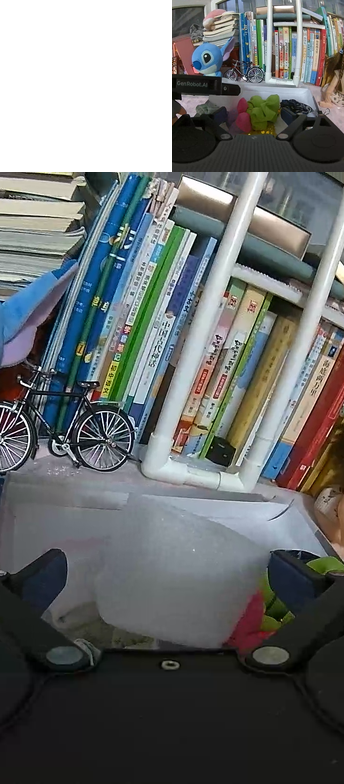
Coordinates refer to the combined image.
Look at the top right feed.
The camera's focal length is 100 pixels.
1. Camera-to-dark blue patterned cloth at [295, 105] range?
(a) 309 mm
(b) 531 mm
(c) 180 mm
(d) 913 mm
c
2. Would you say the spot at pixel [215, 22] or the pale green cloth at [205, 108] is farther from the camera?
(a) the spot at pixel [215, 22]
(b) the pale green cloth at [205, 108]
a
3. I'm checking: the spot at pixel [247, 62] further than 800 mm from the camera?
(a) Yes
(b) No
b
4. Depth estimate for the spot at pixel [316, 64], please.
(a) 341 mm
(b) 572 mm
a
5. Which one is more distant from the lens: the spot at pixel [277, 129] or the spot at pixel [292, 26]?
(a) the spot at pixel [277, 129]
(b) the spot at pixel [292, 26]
b
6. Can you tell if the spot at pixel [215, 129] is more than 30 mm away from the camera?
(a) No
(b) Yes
b
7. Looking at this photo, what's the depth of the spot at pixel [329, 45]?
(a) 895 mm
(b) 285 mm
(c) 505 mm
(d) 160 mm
b
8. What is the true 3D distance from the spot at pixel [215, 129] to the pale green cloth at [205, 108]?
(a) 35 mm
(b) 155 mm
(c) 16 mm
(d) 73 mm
b
